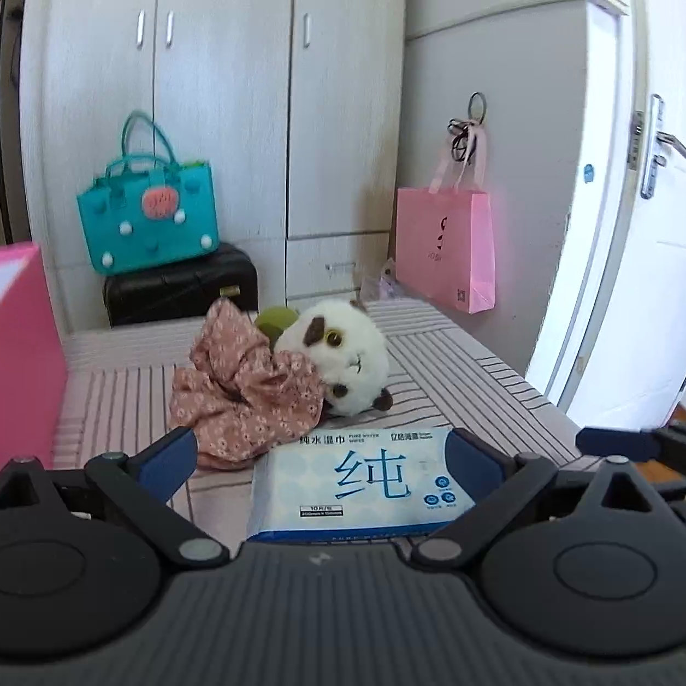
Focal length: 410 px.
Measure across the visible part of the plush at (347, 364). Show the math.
Actual span ≈ 8.7 cm
Edges: (303, 310), (385, 409)
Span in the image = √((385 - 303)² + (409 - 310)²) = 129 px
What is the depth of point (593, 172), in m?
0.576
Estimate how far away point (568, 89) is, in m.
0.534
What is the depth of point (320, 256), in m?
1.209
